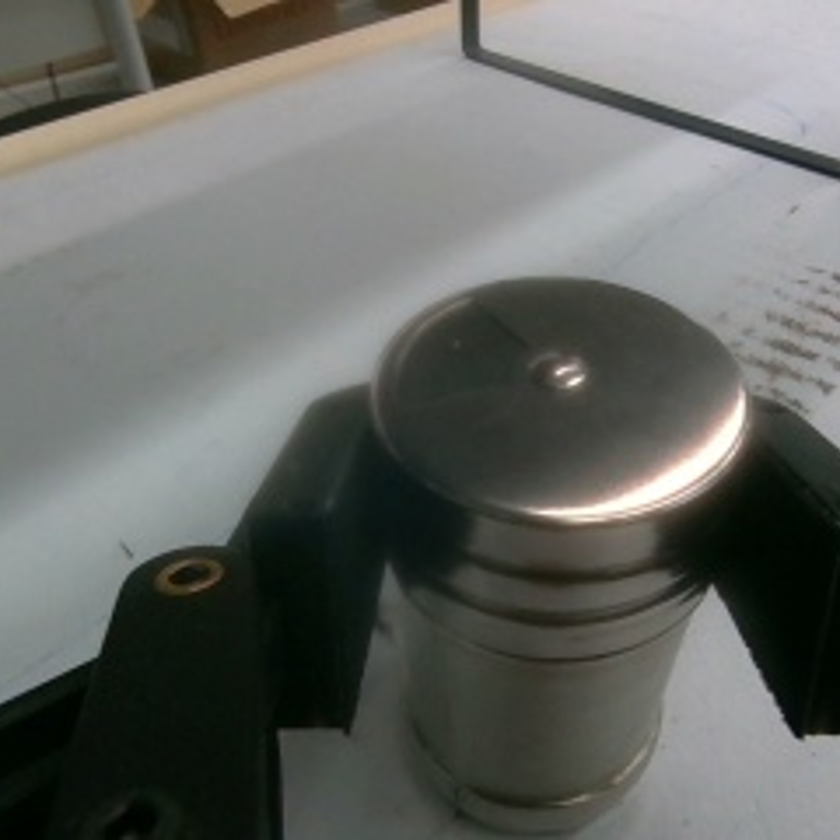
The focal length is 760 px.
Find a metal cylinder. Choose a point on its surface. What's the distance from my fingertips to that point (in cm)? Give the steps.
Where the fingertips would meet: pixel (534, 471), depth ≈ 11.4 cm
Metal cylinder: pixel (558, 397), depth ≈ 6.7 cm
Forward = object depth − fingertip depth = 6.7 − 11.4 = -4.7 cm
Right of the fingertips ≈ -0.2 cm
Down from the fingertips ≈ -1.0 cm
Straight-line distance = √(forward² + right² + down²) = √((-4.7)² + (-0.2)² + (-1.0)²) = 4.8 cm
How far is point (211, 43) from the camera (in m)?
1.98
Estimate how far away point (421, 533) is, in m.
0.07
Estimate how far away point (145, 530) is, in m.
0.17
